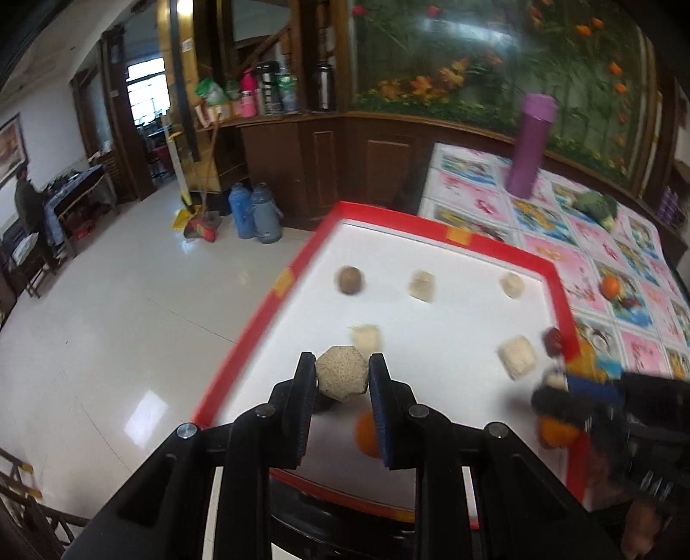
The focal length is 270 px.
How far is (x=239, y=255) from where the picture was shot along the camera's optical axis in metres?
1.57

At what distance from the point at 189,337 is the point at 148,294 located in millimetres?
558

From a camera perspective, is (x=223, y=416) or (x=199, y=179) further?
(x=199, y=179)

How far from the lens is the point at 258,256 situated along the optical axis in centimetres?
154.7

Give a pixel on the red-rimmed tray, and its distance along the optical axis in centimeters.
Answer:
(561, 297), 20.5 centimeters

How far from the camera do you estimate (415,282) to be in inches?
8.54

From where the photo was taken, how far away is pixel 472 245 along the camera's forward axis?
0.870ft

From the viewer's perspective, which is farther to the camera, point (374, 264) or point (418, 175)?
point (418, 175)

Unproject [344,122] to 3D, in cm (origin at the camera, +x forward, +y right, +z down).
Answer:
(124.1, 1.5, -92.3)

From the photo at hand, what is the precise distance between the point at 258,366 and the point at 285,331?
0.04 metres

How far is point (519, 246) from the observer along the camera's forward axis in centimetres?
30.6

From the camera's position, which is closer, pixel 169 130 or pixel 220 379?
pixel 220 379

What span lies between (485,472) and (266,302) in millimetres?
169

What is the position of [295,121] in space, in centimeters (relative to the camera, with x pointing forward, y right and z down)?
(116.7, -24.4, -89.0)

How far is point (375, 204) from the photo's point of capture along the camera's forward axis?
5.144 feet

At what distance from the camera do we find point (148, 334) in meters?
1.15

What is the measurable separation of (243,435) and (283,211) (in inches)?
67.57

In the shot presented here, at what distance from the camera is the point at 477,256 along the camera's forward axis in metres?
0.27
